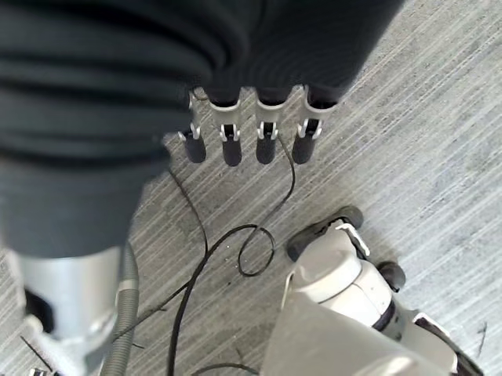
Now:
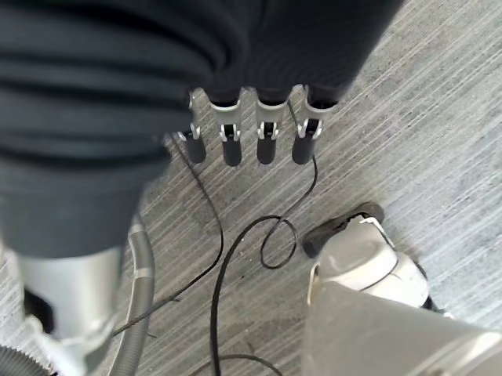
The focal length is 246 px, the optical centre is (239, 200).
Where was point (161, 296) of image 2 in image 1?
[147, 306]
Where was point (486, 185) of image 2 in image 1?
[460, 186]
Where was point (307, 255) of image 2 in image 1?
[292, 260]
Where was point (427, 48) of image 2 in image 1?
[400, 55]
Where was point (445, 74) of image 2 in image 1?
[418, 80]
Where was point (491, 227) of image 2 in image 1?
[465, 227]
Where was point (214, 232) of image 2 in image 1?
[199, 240]
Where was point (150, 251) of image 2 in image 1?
[133, 262]
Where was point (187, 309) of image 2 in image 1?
[174, 317]
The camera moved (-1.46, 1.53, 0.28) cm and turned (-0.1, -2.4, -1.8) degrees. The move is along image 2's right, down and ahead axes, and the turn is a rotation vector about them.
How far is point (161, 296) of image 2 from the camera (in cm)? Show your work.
In image 1: (147, 306)
Lens distortion: small
Without the rotation = (147, 306) rotated by (0.1, 2.4, 1.8) degrees = (155, 301)
Parallax in x = 155 − 161 = -6 px, too small to triangulate
Depth by eye ≈ 66.4 cm
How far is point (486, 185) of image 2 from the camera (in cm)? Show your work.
In image 1: (460, 186)
Lens distortion: small
Without the rotation = (460, 186) rotated by (0.1, 2.4, 1.8) degrees = (480, 192)
Parallax in y = 192 − 185 = 7 px, too small to triangulate
Depth by eye ≈ 48.1 cm
